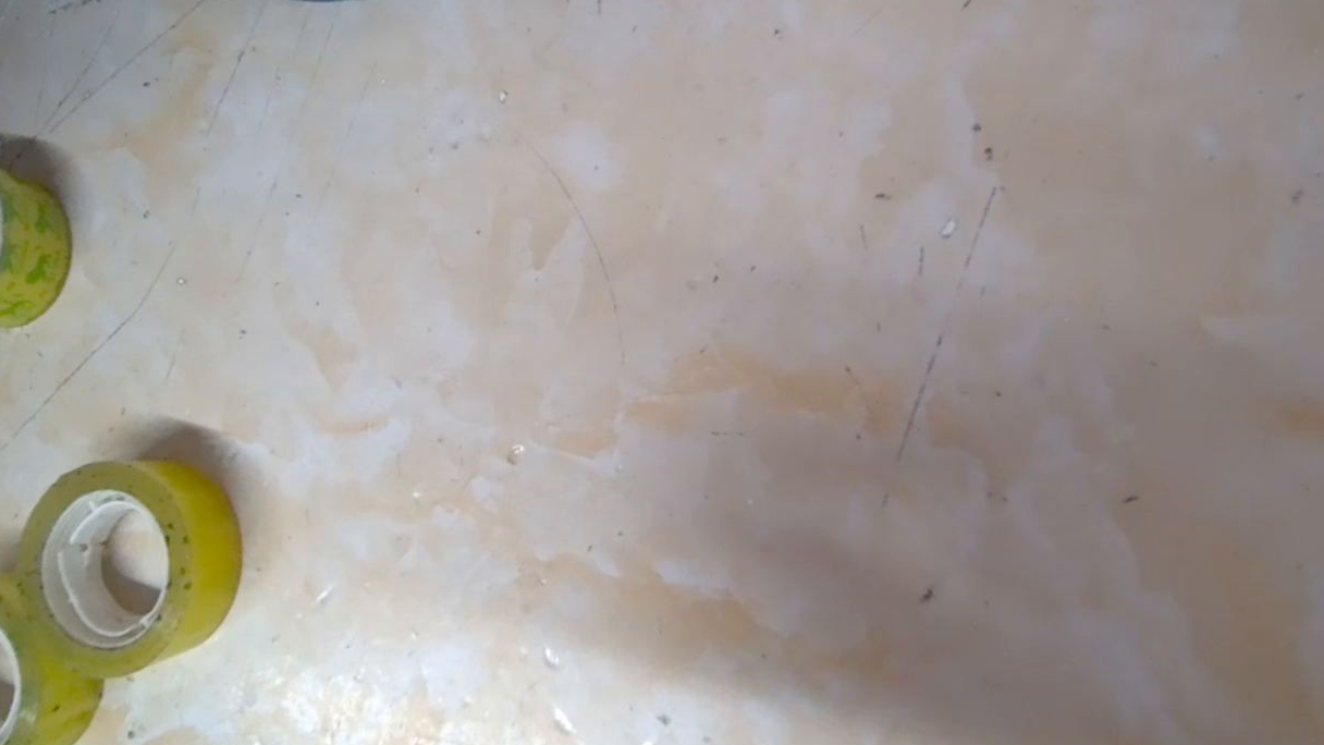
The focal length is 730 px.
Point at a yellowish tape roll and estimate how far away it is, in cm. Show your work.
Location: (114, 501)
Endpoints: (92, 464), (172, 655)
Apparent span = √((172 − 92)² + (655 − 464)²) = 207 px
Actual span ≈ 4.7 cm
Depth = focal length × actual span / apparent span = 730 × 4.7 / 207 = 16.6 cm
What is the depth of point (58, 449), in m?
0.200
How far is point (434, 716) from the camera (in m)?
0.176
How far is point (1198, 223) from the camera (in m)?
0.154
